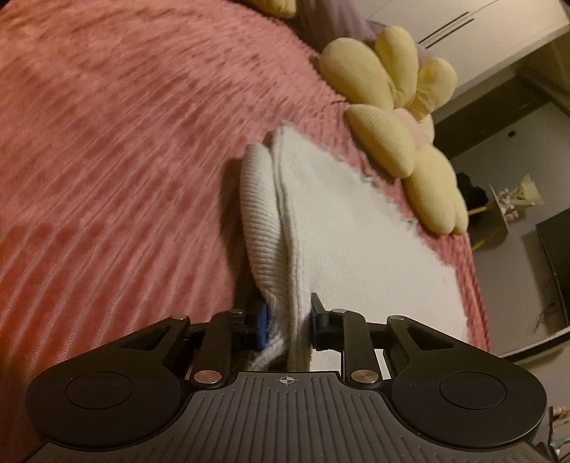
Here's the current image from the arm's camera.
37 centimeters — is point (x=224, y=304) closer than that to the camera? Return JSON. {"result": true}
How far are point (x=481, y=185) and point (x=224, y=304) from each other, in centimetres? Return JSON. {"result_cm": 293.3}
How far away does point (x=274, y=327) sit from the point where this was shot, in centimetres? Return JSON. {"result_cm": 12.6}
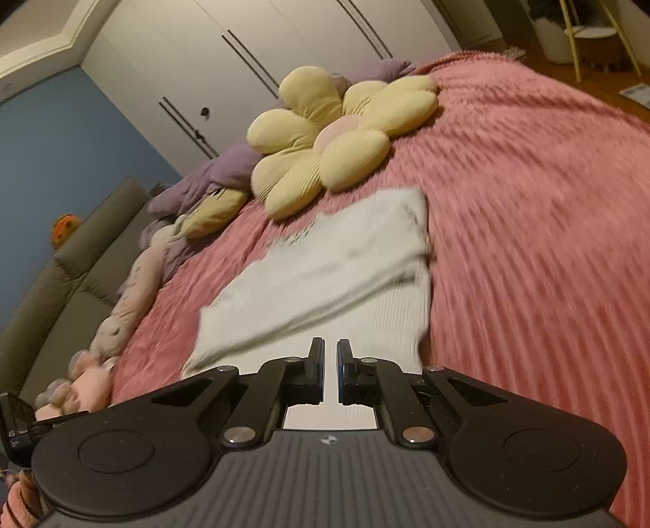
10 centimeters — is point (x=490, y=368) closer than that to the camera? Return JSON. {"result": false}
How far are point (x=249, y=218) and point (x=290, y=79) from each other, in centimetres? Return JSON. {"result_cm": 41.8}
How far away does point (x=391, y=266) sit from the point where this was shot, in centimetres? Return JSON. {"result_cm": 31.9}
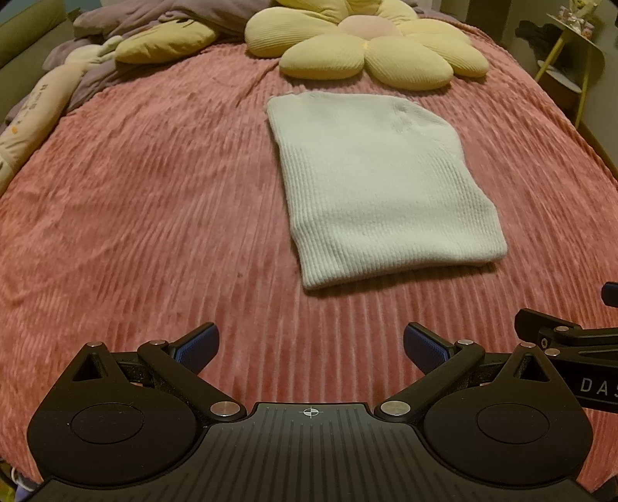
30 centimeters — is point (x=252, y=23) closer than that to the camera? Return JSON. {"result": false}
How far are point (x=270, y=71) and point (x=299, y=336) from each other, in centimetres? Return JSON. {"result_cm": 50.1}
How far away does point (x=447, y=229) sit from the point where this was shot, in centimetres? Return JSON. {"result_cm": 24.9}
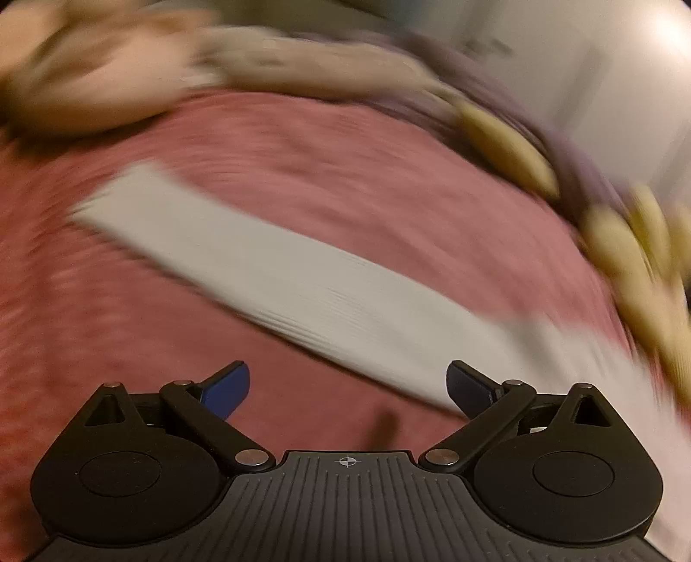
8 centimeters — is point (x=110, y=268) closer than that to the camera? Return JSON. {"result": false}
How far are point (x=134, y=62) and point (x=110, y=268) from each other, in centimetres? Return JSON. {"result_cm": 25.3}
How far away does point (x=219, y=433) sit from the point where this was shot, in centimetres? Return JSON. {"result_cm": 6.8}
